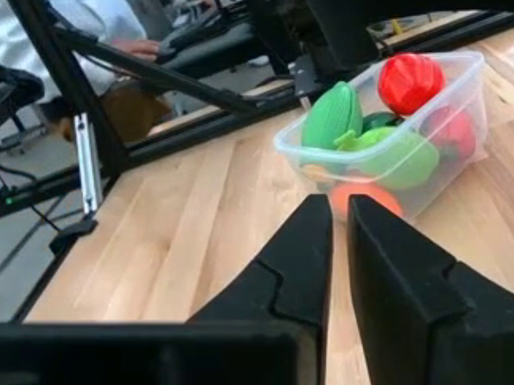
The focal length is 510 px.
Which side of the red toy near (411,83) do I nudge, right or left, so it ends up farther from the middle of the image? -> left
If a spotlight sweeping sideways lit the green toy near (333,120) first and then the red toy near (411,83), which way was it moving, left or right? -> right
